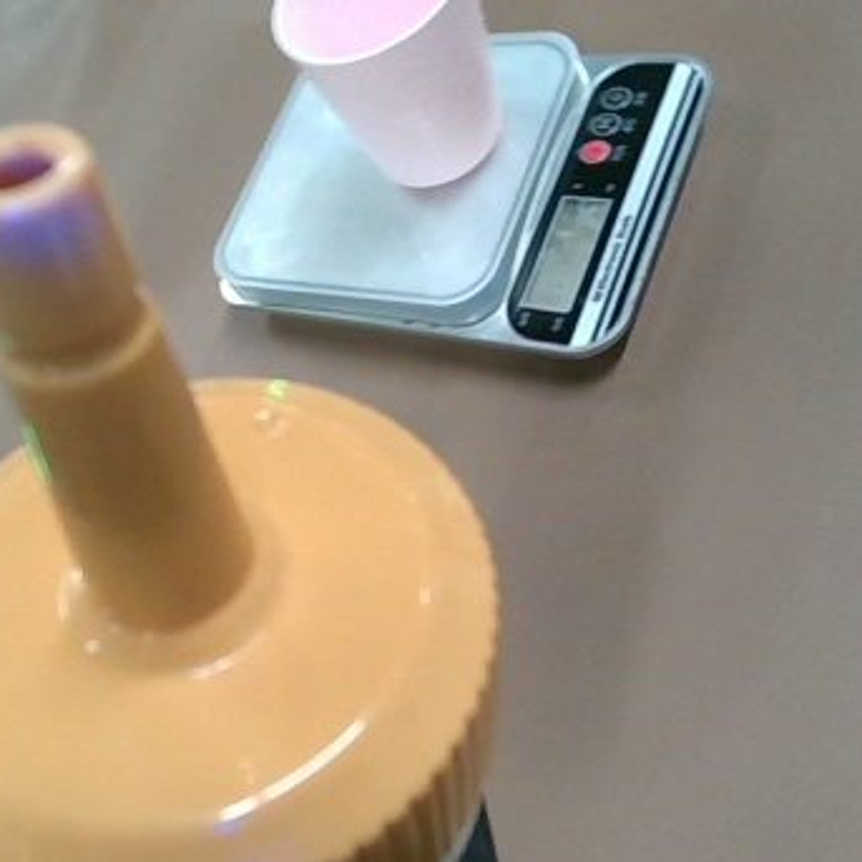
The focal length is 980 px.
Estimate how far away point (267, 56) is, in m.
0.562
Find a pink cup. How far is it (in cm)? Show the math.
Position in the image: (378, 11)
Edges: (303, 70), (485, 31)
Size in the image = sqrt((485 - 303)**2 + (70 - 31)**2) = 186 px
Real size ~ 7.0 cm
Distance = focal length * real size / size in the image = 980 * 7.0 / 186 = 36.9 cm
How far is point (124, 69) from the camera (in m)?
0.619
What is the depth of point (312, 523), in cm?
9.1
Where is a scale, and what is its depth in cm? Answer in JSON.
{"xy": [529, 255], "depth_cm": 39.7}
